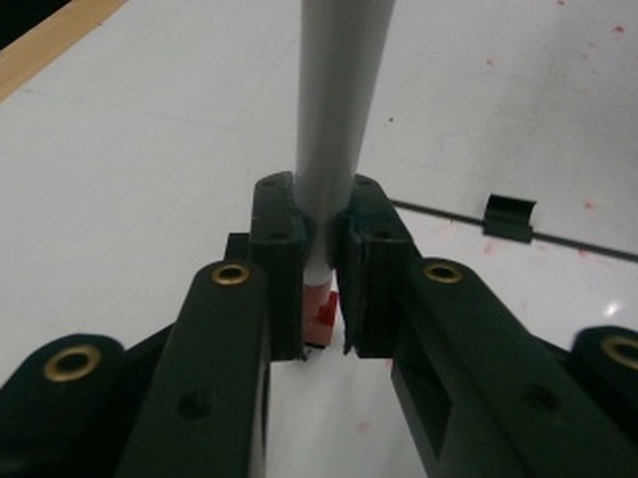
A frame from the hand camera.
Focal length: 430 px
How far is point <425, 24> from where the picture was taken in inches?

10.4 inches

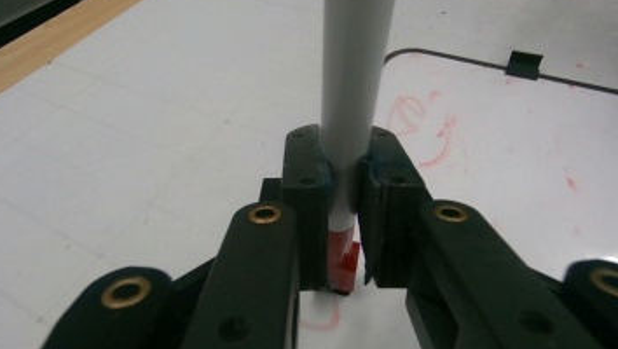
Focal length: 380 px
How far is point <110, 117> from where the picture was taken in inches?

8.6 inches

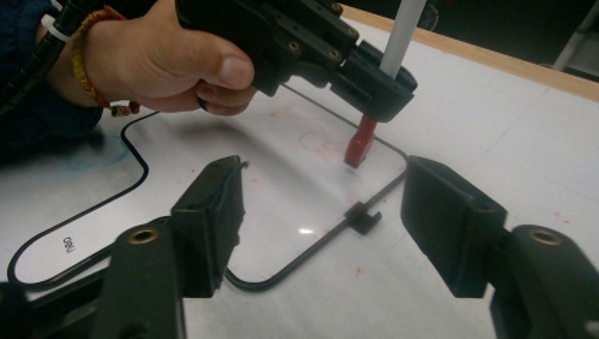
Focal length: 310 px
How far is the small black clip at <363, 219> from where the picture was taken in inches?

7.7 inches

